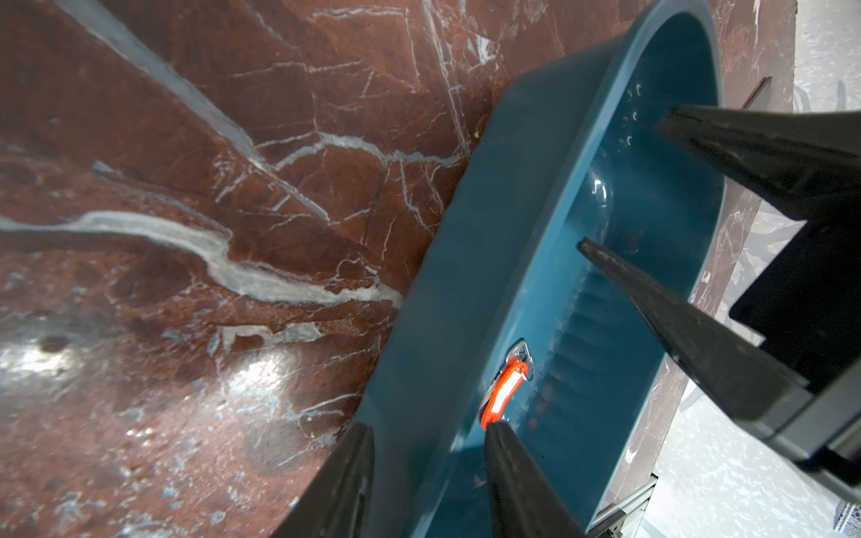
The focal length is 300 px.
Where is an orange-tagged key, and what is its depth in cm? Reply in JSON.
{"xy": [512, 376], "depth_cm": 19.8}
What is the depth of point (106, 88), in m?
0.073
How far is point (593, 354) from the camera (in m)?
0.204
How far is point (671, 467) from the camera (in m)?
0.667
